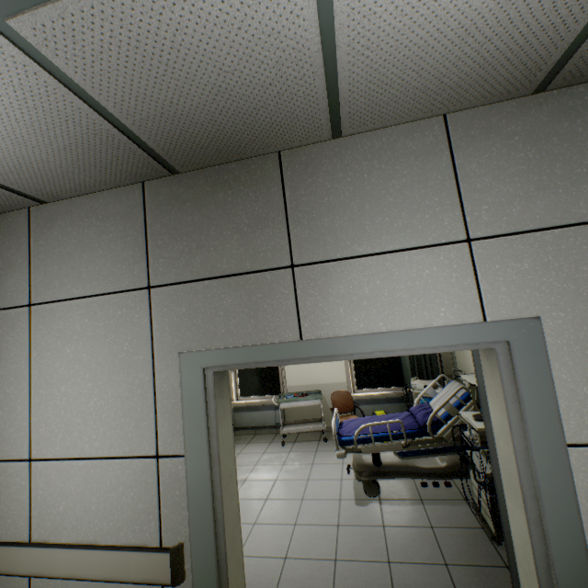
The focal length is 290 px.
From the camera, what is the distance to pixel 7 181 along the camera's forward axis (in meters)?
1.73

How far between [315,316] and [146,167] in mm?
1326

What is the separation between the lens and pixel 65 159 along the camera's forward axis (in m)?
1.59

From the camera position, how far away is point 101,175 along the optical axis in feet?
5.79

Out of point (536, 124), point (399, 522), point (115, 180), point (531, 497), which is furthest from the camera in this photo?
point (399, 522)

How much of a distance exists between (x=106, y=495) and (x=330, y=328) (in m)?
1.68

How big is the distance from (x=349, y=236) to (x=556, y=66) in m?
1.17

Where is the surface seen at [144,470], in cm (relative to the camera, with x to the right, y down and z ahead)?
(-88, 104, 172)

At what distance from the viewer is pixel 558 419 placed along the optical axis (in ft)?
4.33

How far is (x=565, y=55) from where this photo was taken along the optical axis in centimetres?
128

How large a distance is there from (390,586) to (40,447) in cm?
294

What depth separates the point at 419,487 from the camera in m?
3.90

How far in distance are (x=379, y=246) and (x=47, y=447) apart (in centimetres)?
239

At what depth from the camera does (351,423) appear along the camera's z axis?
427 centimetres

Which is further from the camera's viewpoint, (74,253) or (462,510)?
(462,510)

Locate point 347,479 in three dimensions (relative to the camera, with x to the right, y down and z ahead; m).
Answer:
(0.79, 2.71, 4.30)

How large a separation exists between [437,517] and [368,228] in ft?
11.6

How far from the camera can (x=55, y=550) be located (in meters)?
1.73

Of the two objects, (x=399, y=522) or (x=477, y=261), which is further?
(x=399, y=522)

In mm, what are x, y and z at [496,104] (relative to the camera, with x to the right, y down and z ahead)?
(1053, -986, 1528)

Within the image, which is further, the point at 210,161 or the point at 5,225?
the point at 5,225

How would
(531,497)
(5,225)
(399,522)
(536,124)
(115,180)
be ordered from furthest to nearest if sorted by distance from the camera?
(399,522) → (5,225) → (115,180) → (536,124) → (531,497)

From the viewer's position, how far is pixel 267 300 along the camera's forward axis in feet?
5.49
